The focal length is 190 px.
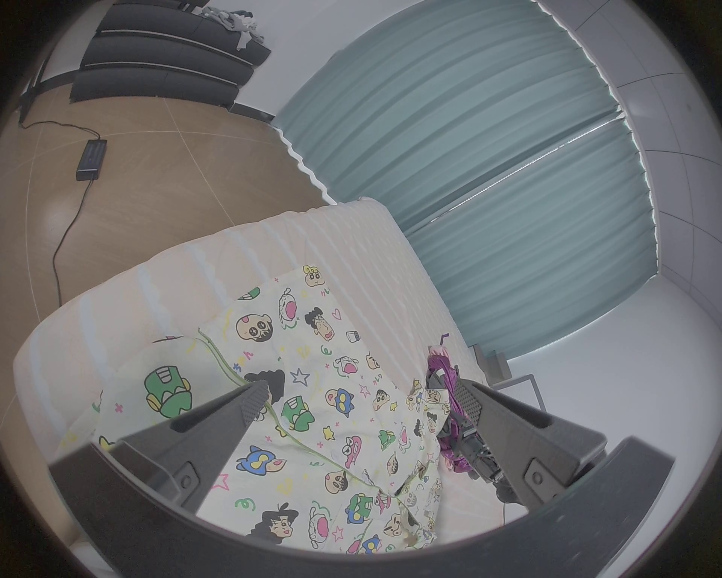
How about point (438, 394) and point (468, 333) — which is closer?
point (438, 394)

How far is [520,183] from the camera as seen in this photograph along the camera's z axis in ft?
3.49

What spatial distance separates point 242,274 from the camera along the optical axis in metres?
0.25

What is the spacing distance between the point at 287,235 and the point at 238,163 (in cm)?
99.9

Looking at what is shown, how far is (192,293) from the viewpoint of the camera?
183 mm

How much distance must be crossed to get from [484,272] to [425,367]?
4.190 feet

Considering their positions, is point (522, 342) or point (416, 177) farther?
point (522, 342)

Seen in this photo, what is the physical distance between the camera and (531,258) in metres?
1.28

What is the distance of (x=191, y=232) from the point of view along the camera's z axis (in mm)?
569

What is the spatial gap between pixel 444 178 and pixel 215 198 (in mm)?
1464

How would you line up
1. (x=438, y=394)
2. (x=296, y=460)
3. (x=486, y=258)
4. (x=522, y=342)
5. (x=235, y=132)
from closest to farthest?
(x=296, y=460) < (x=438, y=394) < (x=235, y=132) < (x=486, y=258) < (x=522, y=342)

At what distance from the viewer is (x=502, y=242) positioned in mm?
1315

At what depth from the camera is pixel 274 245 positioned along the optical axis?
326mm

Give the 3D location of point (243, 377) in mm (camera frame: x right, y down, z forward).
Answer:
(-126, 96, 181)

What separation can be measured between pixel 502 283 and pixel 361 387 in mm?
1685

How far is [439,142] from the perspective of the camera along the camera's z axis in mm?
1165

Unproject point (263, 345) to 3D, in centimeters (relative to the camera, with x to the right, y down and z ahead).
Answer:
(-12.0, 6.9, 22.0)

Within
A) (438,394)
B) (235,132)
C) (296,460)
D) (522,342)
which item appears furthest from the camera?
(522,342)

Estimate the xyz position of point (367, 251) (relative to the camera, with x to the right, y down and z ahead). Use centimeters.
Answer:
(2.3, -12.0, 62.9)

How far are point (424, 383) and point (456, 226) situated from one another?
4.182 ft

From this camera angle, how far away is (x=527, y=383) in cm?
135.6

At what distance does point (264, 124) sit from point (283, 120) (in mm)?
180

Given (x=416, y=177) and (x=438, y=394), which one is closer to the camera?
(x=438, y=394)
